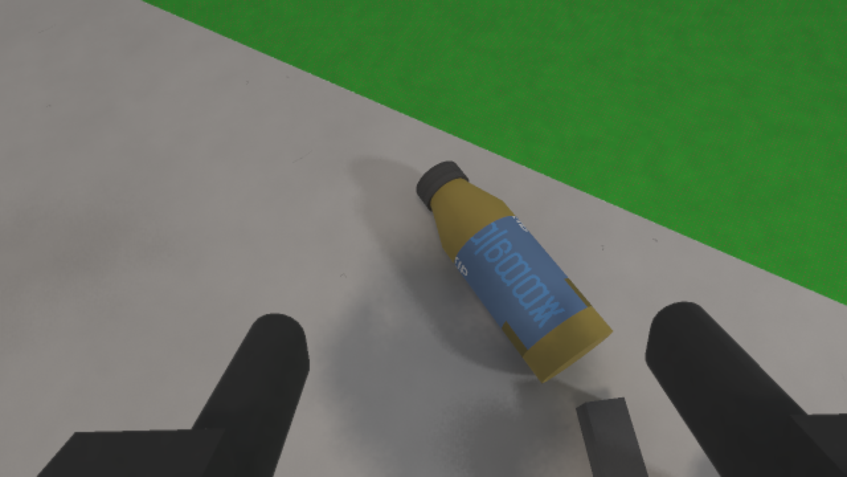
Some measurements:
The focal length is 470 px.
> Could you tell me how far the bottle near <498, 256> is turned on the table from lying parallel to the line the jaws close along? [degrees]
59 degrees
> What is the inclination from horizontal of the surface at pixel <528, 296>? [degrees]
18 degrees
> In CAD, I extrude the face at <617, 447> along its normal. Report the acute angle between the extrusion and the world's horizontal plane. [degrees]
90 degrees
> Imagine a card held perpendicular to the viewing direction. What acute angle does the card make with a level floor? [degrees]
27 degrees
